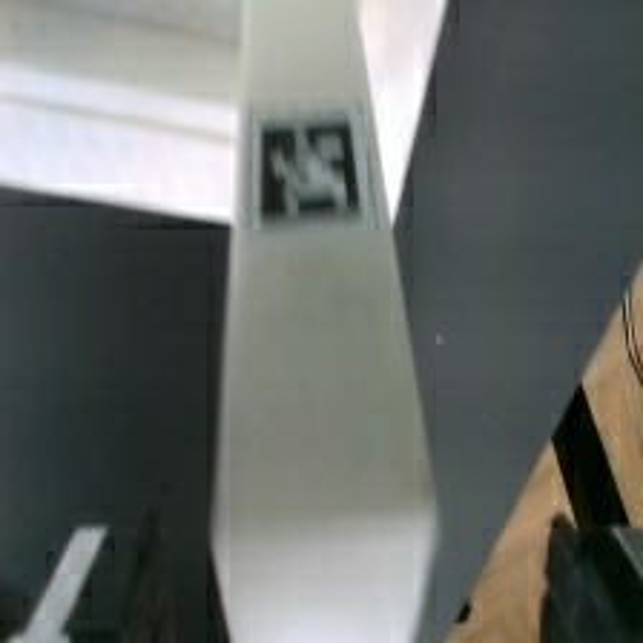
Query: What distance is the spot at pixel [294, 587] from the camera at? Use cm. Tell me briefly.
Result: 6.8 cm, roughly.
Query: Which object, the spot at pixel [624, 271] or the spot at pixel [110, 222], has more distance to the camera? Answer in a sentence.
Result: My answer is the spot at pixel [624, 271].
Query: I'd like to know which is nearer the camera: the spot at pixel [480, 299] or the spot at pixel [67, 139]. Answer in a sentence.
Result: The spot at pixel [67, 139] is closest.
Query: Give an estimate of the distance between the spot at pixel [294, 587] and the spot at pixel [624, 271]. Use cm. Answer in a sentence.
Result: I get 25.2 cm.
